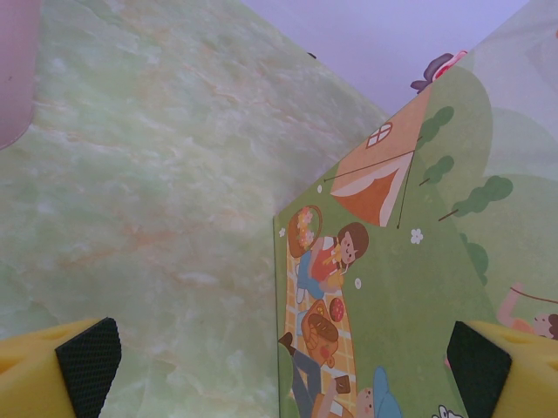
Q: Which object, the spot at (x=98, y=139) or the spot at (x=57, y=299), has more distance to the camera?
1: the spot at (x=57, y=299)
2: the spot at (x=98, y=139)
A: 2
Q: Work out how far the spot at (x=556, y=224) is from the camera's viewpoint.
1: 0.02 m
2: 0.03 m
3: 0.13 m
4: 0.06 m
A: 3
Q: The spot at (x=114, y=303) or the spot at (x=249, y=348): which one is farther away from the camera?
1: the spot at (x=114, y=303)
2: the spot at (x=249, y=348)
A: 2
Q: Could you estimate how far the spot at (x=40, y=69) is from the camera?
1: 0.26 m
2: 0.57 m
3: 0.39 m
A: 1
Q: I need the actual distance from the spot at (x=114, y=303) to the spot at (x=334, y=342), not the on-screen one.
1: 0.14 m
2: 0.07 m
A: 1
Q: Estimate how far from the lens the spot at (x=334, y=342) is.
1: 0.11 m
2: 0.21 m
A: 2
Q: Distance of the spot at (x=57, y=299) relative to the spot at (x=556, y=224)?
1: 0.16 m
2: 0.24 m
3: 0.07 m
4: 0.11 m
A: 2
